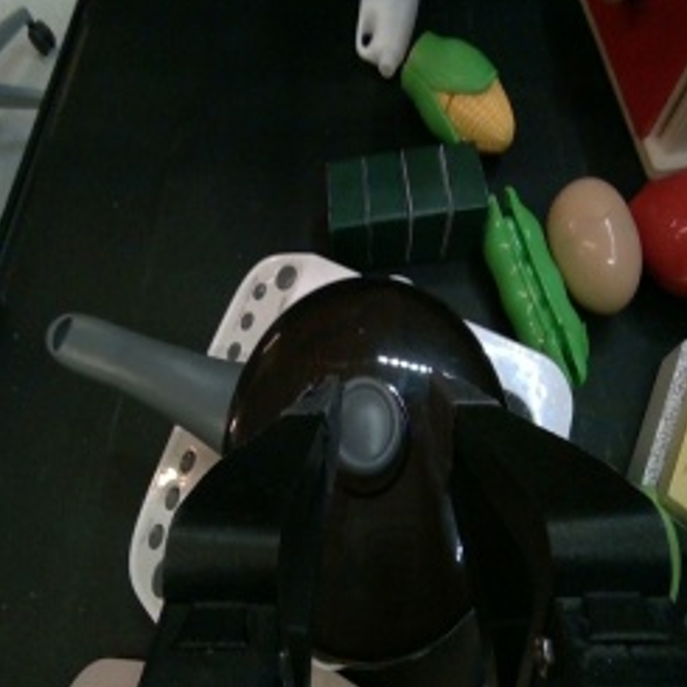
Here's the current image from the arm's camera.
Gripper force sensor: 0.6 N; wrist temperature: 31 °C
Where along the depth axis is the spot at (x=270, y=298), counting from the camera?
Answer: 23.6 centimeters
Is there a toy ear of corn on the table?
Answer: Yes, there is a toy ear of corn near the top.
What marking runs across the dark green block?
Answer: Lines
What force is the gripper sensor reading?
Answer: 0.6 N
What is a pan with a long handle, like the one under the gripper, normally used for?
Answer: Cooking
